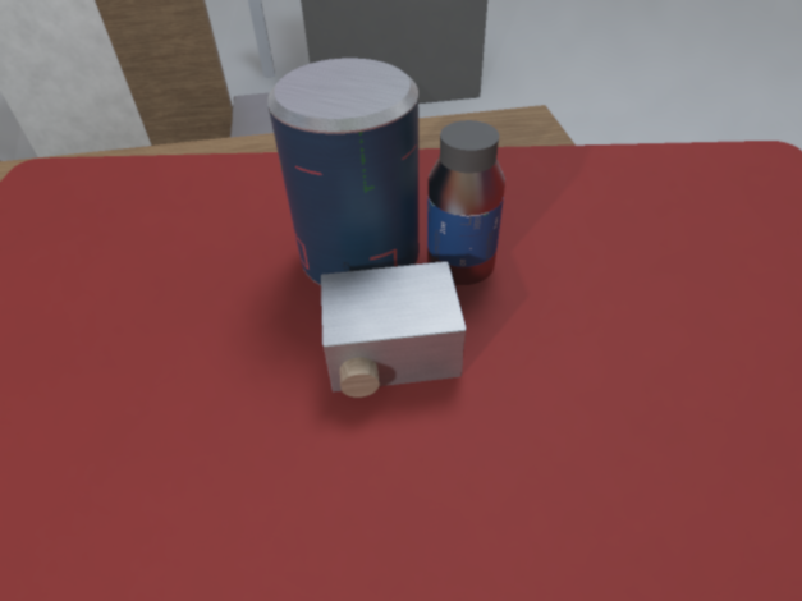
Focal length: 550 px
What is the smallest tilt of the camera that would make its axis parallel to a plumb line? 44 degrees
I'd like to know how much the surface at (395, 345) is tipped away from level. 90 degrees
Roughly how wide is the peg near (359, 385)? 1.8 centimeters
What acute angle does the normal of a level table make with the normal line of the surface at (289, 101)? 1 degree
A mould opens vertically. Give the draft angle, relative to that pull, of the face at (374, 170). 0 degrees
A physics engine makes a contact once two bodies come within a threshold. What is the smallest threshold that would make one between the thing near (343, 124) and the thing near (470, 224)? 0.5 centimeters
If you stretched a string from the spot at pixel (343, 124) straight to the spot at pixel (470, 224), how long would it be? 8.8 centimeters
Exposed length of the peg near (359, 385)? 1.0 centimeters
